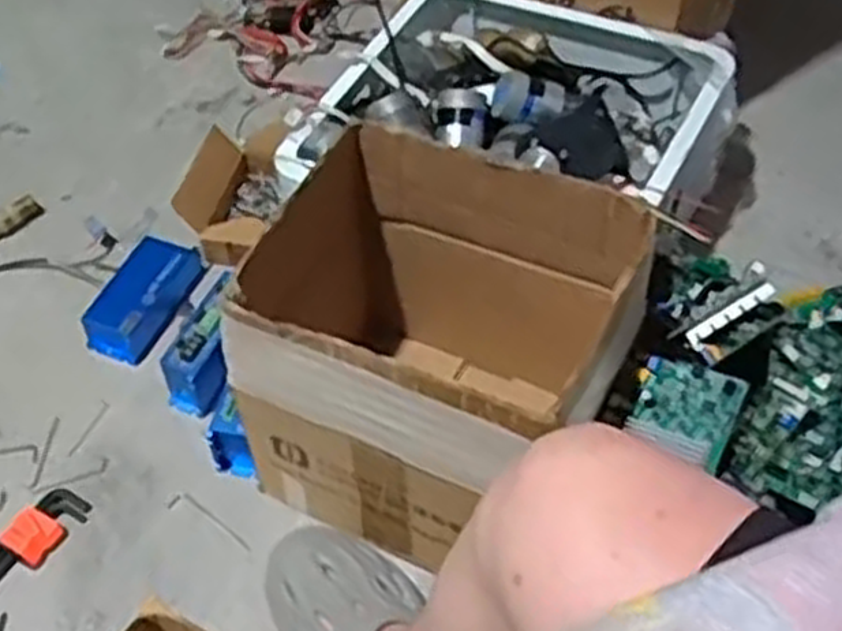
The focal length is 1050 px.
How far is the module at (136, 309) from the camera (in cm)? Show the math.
Edges: (180, 245), (100, 354)
True size ≈ 15.8 cm
Size in pixels = √((180 − 100)² + (354 − 245)²) = 135 px
Distance = focal length × true size ÷ size in pixels = 1050 × 15.8 ÷ 135 = 122.9 cm
